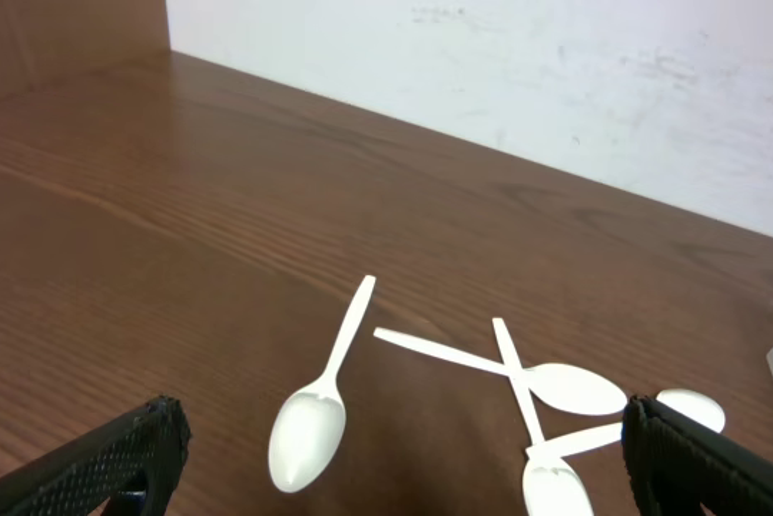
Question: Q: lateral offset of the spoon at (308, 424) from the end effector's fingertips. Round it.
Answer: left by 2 inches

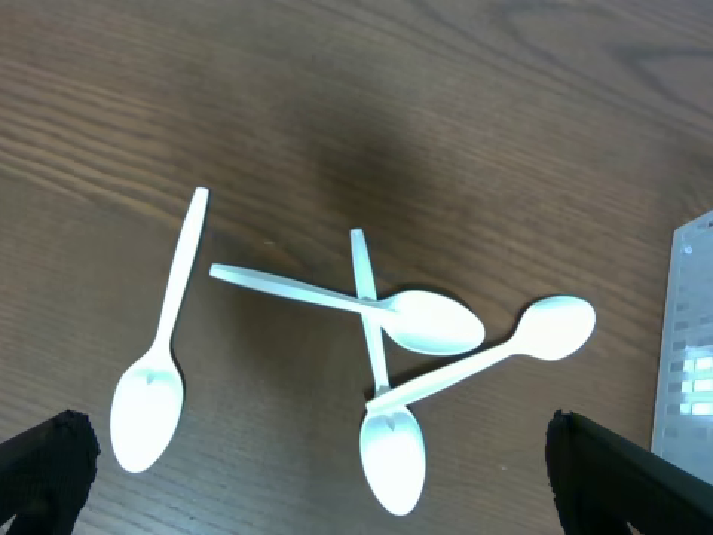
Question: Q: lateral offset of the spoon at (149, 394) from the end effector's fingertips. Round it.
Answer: left by 4 inches

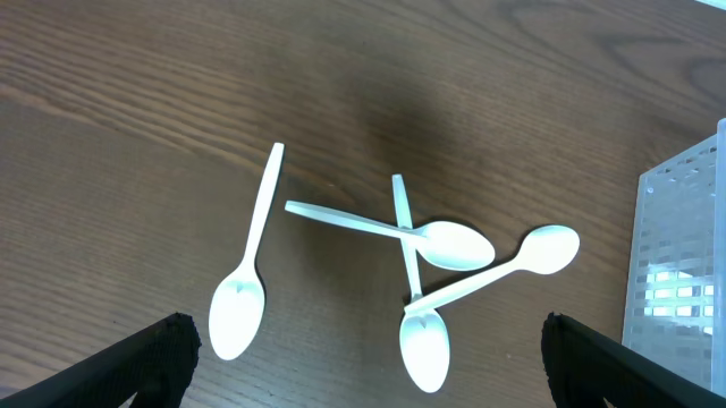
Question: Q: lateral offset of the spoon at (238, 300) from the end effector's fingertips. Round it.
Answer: left by 4 inches

